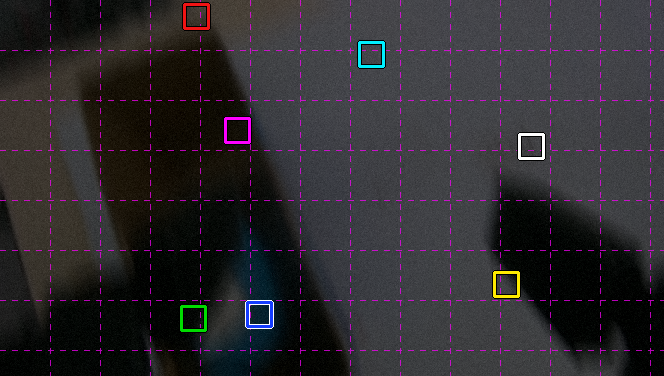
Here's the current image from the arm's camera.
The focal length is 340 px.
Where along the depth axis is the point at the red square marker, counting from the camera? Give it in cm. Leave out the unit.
44.1
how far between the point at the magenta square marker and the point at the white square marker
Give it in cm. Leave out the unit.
32.7
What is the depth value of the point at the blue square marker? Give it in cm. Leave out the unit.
17.8
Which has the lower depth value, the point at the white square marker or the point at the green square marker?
point at the green square marker
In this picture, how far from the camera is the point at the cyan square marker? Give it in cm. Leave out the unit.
40.6
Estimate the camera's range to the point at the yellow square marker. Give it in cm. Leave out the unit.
34.6
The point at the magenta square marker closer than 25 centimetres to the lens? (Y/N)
N
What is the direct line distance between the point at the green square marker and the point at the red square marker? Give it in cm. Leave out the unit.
46.8
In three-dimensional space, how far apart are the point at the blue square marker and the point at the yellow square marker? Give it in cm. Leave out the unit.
27.6
